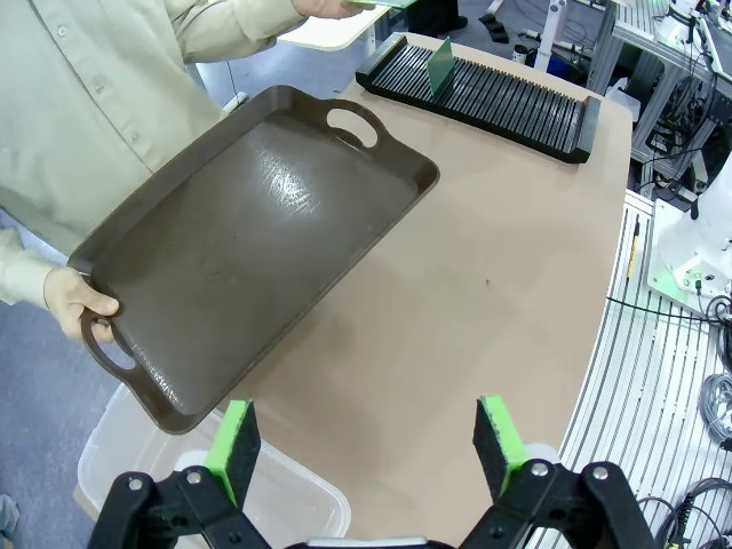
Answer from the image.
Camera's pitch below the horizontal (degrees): 63
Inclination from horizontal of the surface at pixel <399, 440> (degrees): 0
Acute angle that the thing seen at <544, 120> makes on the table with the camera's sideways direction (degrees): 27
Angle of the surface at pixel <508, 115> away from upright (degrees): 89
